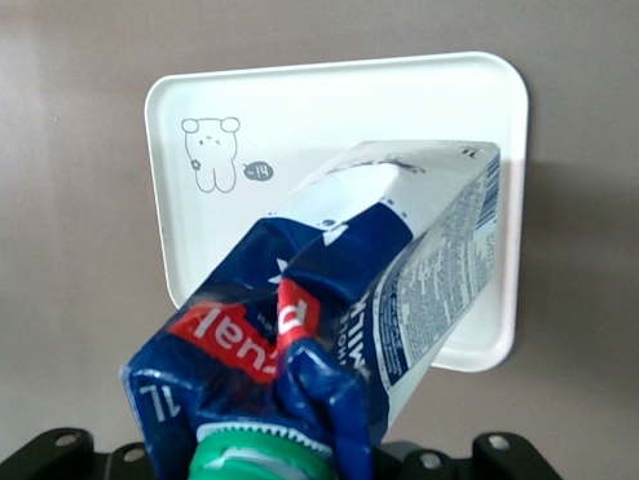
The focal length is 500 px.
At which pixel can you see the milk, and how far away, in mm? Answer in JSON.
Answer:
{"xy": [346, 334], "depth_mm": 100}

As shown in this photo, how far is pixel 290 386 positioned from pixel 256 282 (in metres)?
0.03

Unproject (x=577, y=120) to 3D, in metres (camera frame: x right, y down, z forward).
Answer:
(0.156, -0.072, 0.299)

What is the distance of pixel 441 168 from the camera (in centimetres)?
16.8

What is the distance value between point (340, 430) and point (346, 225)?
50 millimetres

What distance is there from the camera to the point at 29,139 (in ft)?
1.70

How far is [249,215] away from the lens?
421mm

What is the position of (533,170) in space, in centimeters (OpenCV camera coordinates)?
(13.7, -4.5, 31.8)

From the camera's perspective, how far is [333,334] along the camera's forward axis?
0.318ft

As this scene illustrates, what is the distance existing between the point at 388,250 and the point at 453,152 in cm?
8.5

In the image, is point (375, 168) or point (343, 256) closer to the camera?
point (343, 256)

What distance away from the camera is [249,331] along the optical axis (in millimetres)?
101

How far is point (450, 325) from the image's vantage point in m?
0.17

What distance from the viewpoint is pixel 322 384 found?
0.09 meters

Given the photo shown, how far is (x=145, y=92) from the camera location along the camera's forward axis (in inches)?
17.19

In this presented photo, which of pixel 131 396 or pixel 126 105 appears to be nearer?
pixel 131 396

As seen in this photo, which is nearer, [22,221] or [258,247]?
[258,247]

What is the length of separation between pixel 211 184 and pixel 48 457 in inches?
13.37
